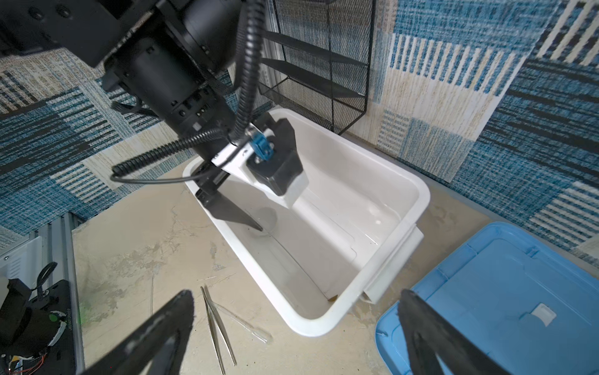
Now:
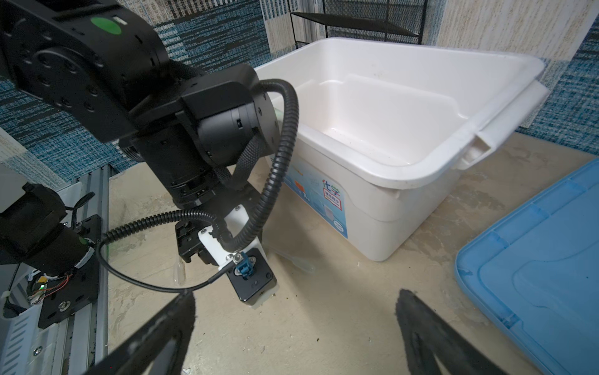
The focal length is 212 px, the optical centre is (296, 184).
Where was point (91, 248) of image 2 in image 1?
[62, 323]
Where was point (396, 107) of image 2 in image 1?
[339, 181]
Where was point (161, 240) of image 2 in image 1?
[133, 308]
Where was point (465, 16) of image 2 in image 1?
[401, 86]
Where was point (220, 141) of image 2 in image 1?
moved
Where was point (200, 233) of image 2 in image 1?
hidden
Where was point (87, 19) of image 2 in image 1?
moved
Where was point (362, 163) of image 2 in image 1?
[285, 315]
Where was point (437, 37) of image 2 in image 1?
[381, 96]
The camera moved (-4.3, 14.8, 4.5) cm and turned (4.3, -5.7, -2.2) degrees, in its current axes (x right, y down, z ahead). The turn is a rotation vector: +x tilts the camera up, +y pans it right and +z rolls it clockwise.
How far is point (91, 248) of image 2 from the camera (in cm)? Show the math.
In image 1: (62, 323)
Lens distortion: small, but non-square pixels can throw off triangulation
Depth ≈ 36.6 cm
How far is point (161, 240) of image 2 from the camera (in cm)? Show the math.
In image 1: (133, 308)
Lens distortion: small, but non-square pixels can throw off triangulation
Depth ≈ 36.9 cm
